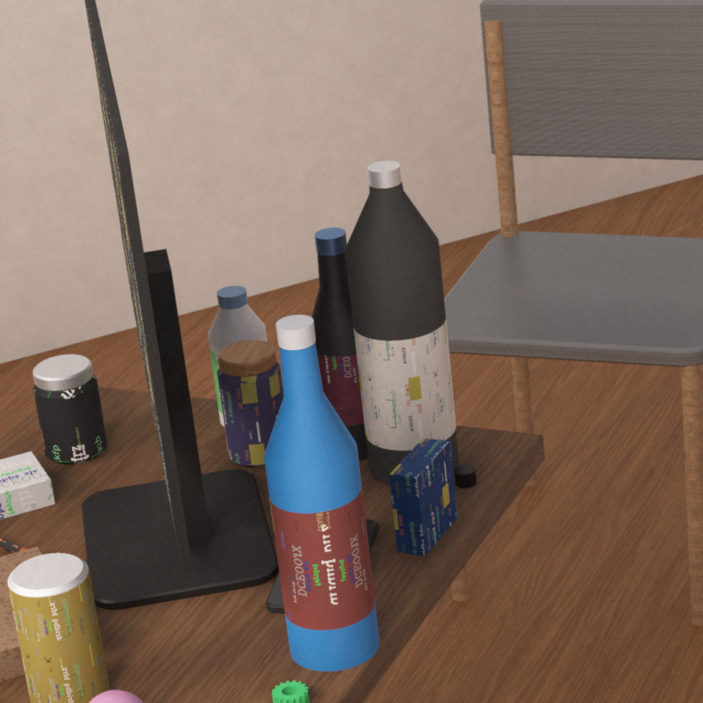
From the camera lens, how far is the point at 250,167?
14.849 feet

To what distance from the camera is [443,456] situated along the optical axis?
6.507 feet

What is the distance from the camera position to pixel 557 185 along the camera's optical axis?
4.857m

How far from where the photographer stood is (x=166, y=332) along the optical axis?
1930mm

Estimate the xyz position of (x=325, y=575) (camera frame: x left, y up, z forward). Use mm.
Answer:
(21, -182, 1775)

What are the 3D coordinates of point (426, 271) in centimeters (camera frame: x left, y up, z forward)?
(-6.9, 7.4, 201.2)

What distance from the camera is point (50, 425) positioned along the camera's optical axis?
2.192 metres

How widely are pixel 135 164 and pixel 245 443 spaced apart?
234.1cm

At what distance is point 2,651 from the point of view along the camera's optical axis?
6.037 feet

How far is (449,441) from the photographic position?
2.094m

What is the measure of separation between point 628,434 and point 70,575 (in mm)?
2235

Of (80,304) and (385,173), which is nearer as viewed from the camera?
(385,173)

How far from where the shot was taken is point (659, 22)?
3.315 m

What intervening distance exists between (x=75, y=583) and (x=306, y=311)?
278.8 cm

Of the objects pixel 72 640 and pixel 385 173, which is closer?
pixel 72 640

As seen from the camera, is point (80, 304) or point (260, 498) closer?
point (260, 498)

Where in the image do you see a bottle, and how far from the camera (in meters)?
(398, 325), 2.023 meters

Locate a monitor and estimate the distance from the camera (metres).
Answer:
(142,511), 2.083 metres

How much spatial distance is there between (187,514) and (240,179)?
8.440 ft
